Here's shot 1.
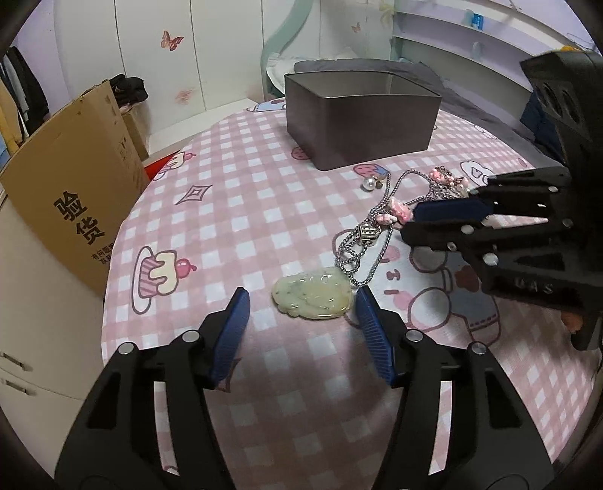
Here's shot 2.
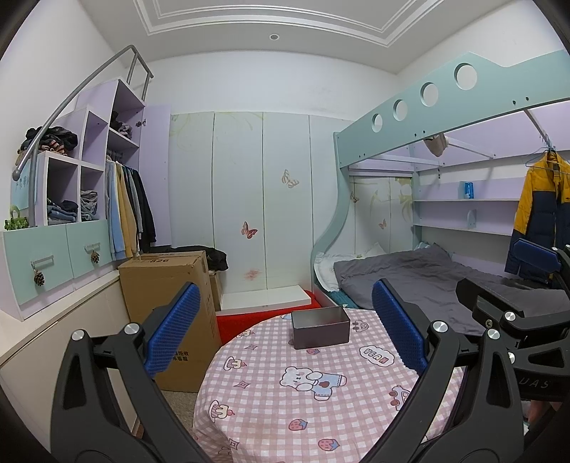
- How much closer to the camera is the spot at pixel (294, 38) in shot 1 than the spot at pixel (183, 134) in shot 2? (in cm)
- 47.4 cm.
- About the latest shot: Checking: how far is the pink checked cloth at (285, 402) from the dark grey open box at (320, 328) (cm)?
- 21.2 cm.
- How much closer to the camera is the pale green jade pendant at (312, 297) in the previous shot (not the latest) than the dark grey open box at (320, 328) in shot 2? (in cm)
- 35.3 cm.
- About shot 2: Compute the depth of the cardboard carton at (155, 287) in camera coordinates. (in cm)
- 88.1 cm.
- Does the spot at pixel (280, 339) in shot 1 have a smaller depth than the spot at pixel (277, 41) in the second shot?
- Yep.
